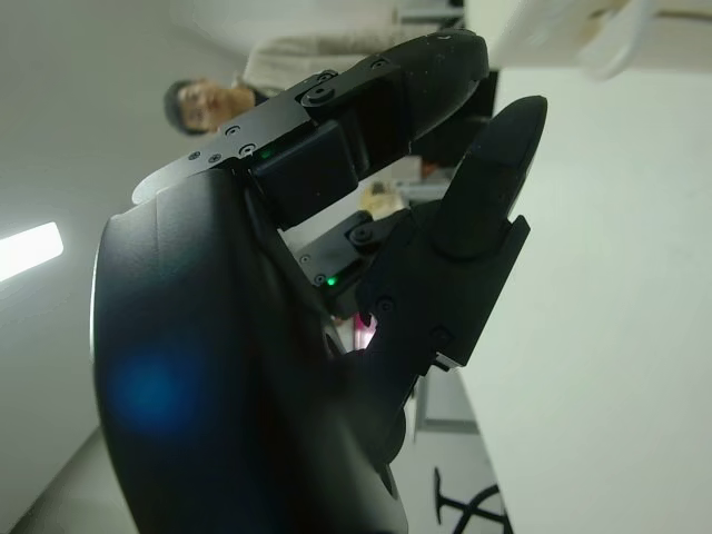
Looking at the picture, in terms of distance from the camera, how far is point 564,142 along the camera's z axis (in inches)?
14.03

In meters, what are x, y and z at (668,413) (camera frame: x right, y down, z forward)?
(0.233, 0.113, 0.233)

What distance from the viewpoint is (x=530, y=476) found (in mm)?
450

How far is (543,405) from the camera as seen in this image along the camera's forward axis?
16.24 inches

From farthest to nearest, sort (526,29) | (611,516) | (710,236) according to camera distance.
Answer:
(611,516)
(710,236)
(526,29)

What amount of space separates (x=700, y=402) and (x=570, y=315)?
15.0 centimetres

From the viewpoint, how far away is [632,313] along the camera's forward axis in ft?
0.877

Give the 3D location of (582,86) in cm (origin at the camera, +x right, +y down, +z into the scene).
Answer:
(23.2, -17.0, 32.3)

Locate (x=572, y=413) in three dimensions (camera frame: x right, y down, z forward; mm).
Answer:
(241, 166, 352)

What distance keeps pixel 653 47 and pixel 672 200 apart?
0.144 metres

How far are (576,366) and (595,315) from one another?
0.217 ft

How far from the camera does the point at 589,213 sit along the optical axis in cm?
31.9

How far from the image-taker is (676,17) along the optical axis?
11.5 cm

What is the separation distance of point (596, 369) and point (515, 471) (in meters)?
0.284

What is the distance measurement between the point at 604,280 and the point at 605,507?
0.694ft

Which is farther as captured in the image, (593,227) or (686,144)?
(593,227)

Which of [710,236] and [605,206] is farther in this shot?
[605,206]

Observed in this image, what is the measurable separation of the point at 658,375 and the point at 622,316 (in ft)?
0.172

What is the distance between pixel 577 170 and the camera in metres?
0.334

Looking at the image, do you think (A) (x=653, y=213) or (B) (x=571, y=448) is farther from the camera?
(B) (x=571, y=448)

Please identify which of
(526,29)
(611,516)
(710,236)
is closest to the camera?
(526,29)

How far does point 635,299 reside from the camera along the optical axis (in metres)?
0.264

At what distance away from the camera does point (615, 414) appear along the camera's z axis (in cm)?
28.8
